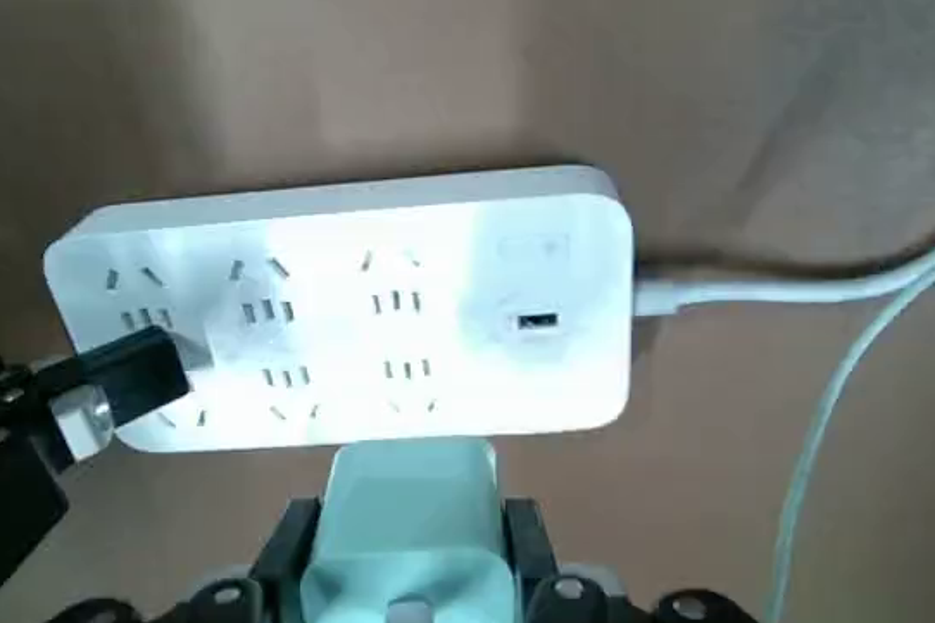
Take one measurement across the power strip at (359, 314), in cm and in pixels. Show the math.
Real size ~ 18.2 cm
Edge pixels: (71, 337), (632, 293)
Apparent size = sqrt((632 - 71)**2 + (337 - 293)**2) = 563 px
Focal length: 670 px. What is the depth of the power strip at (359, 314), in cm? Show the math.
Distance from the camera = focal length * real size / apparent size = 670 * 18.2 / 563 = 21.7 cm
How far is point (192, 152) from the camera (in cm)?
21.6
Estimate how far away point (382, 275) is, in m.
0.205
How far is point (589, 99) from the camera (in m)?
0.207
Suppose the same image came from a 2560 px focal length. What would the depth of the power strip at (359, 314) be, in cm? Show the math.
Distance from the camera = focal length * real size / apparent size = 2560 * 18.2 / 563 = 82.8 cm
